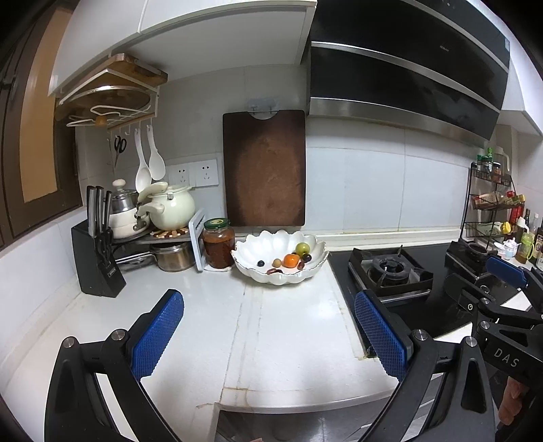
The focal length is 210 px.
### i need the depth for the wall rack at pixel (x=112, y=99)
~0.343 m.

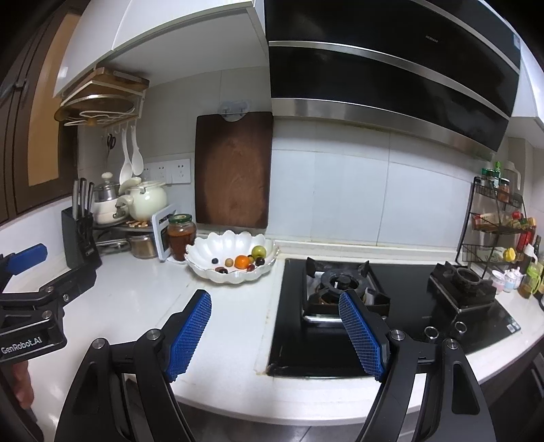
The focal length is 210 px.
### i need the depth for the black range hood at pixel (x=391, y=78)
~0.399 m.

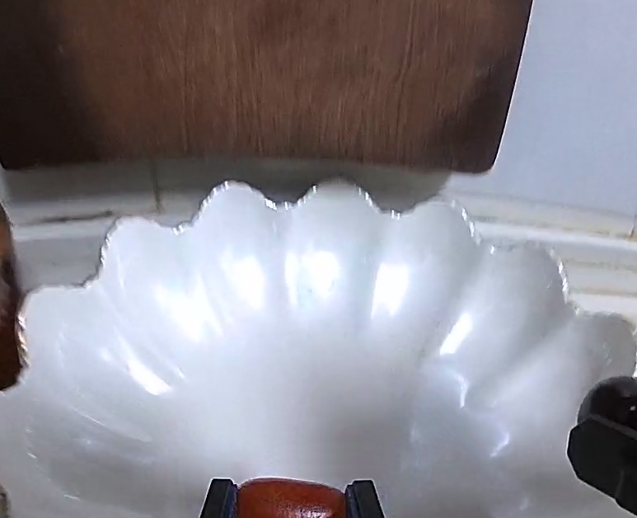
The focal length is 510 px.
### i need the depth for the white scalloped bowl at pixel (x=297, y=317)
~0.279 m.

